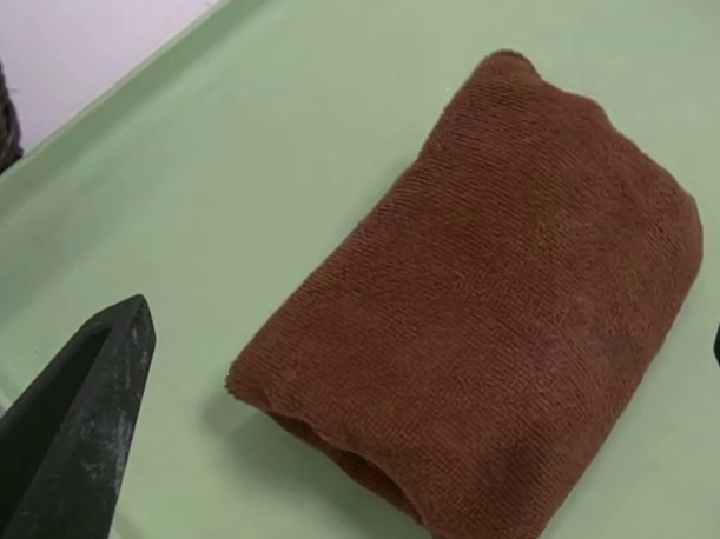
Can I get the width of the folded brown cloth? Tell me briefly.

It measures about 118 mm.

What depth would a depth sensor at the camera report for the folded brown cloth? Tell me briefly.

Approximately 178 mm.

